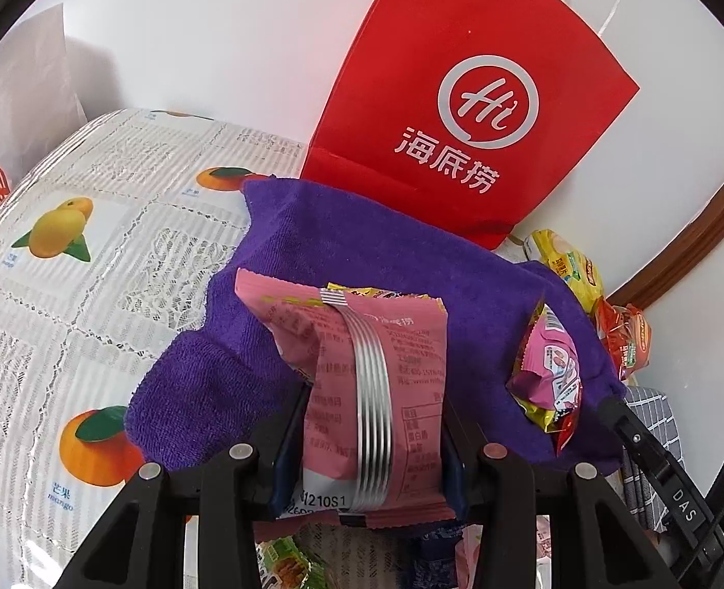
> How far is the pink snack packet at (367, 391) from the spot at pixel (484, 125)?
0.233 m
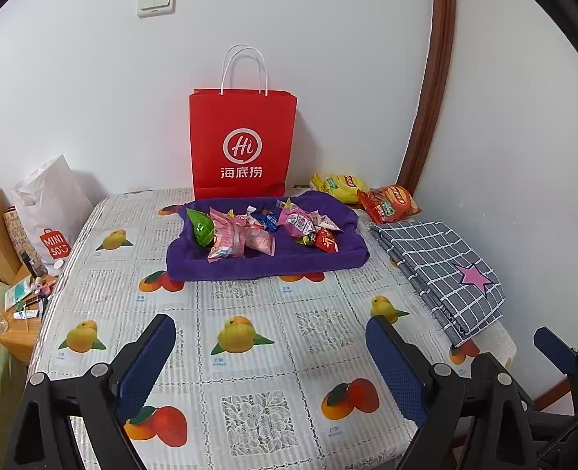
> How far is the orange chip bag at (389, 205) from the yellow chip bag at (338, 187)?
0.148 m
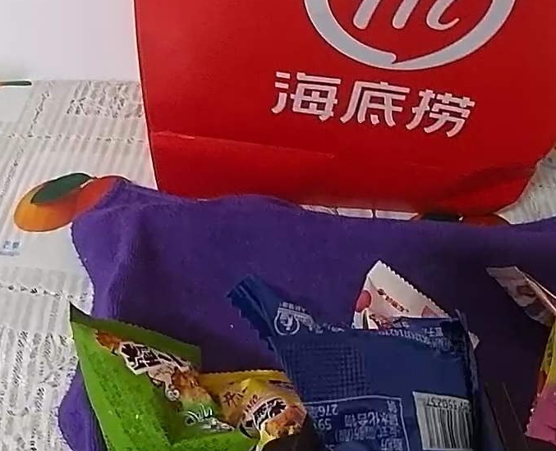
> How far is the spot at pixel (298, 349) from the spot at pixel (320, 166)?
0.186 m
